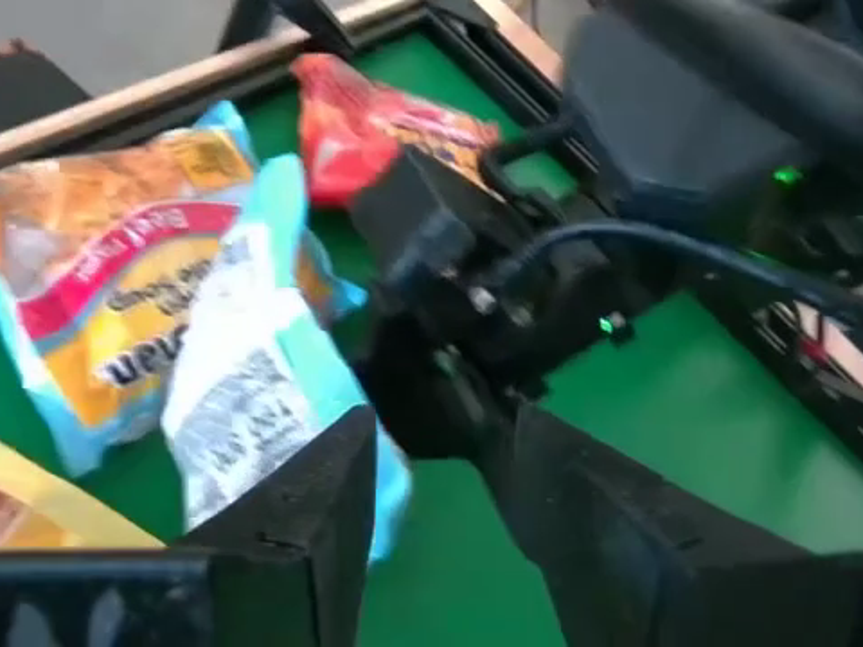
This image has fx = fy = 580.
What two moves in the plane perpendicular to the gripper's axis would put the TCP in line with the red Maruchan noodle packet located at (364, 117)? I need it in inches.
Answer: Shift 1.2 inches to the left and 2.2 inches up.
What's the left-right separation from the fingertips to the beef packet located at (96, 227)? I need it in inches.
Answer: Best guess: 5.1 inches to the left.
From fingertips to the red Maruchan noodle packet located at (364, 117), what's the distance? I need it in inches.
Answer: That's about 11.0 inches.
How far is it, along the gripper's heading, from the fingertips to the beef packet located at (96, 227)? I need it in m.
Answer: 0.134 meters.
